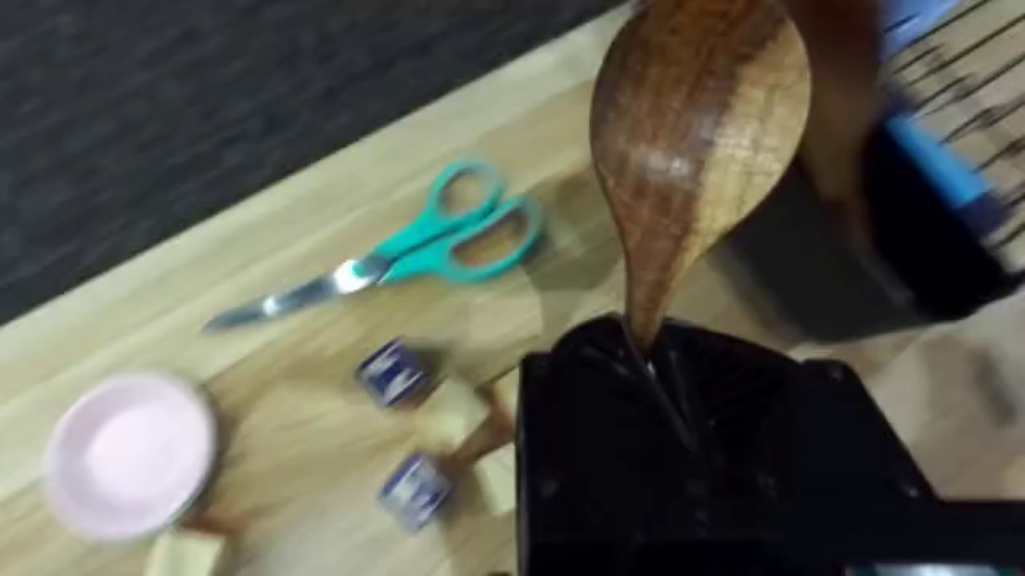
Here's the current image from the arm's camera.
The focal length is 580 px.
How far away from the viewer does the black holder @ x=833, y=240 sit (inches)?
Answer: ~10.8 inches
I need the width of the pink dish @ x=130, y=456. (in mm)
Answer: ~85 millimetres
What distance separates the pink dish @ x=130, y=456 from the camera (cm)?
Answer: ~30.9 centimetres
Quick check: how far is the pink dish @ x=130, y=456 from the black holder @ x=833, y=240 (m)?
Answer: ~0.372 metres
